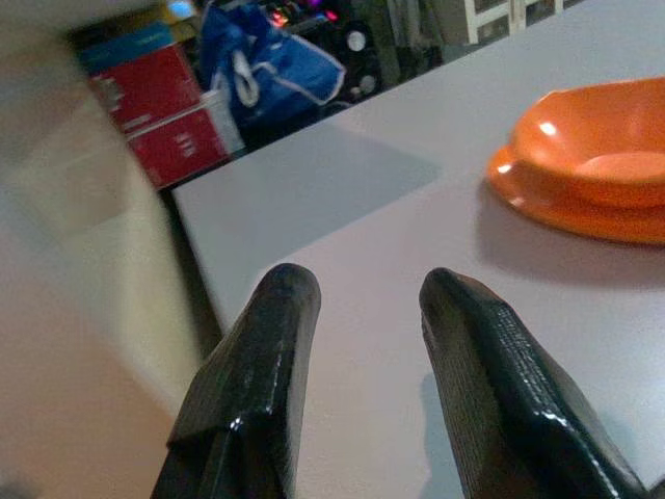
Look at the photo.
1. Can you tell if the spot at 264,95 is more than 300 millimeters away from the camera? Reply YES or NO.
YES
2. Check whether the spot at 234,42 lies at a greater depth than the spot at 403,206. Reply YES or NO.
YES
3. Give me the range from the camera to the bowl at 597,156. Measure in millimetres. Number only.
371
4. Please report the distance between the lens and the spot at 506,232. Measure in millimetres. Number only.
342
